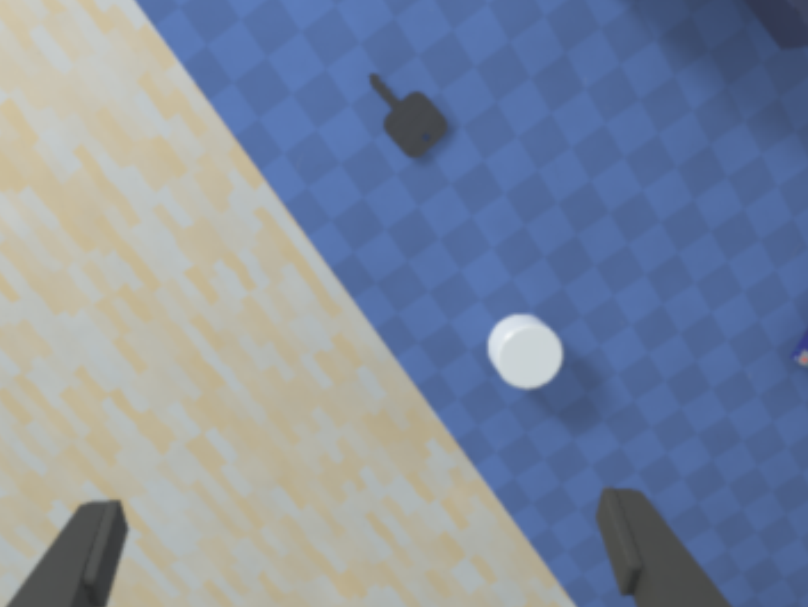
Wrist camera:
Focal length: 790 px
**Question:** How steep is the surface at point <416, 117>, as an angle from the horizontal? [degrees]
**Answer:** 0°.

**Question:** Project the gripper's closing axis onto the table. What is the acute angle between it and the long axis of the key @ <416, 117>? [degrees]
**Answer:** 48°.

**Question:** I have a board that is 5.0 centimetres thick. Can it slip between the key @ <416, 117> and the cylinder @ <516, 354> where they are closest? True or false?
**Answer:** True.

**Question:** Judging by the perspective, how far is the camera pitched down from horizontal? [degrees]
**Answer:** 75°.

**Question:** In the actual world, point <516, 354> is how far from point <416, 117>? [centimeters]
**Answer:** 13.6 centimetres.

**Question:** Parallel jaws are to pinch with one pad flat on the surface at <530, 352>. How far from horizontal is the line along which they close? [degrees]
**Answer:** 90°.

